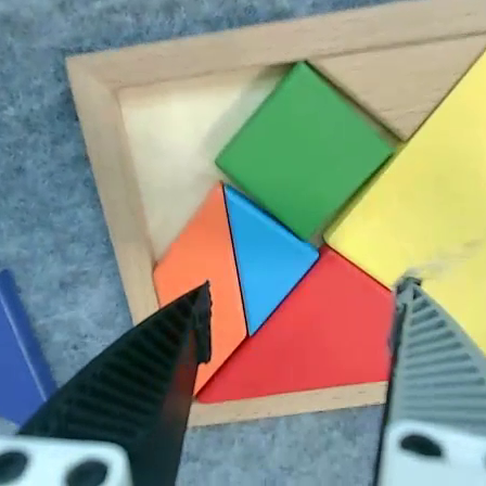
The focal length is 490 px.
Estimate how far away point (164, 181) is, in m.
0.143
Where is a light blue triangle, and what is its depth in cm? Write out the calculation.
Location: (263, 253)
Edge pixels: (236, 260), (313, 247)
Apparent span = √((313 − 236)² + (260 − 247)²) = 78 px
Actual span ≈ 2.3 cm
Distance = focal length × actual span ÷ apparent span = 490 × 2.3 ÷ 78 = 14.4 cm
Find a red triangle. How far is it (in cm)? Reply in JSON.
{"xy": [322, 345], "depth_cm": 15.3}
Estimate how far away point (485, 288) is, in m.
0.146
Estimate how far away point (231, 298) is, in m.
0.148
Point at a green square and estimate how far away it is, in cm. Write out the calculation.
Location: (304, 149)
Edge pixels: (261, 207), (351, 100)
Apparent span = √((351 − 261)² + (207 − 100)²) = 140 px
Actual span ≈ 3.7 cm
Distance = focal length × actual span ÷ apparent span = 490 × 3.7 ÷ 140 = 12.9 cm
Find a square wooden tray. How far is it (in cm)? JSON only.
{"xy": [306, 36], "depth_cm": 12.3}
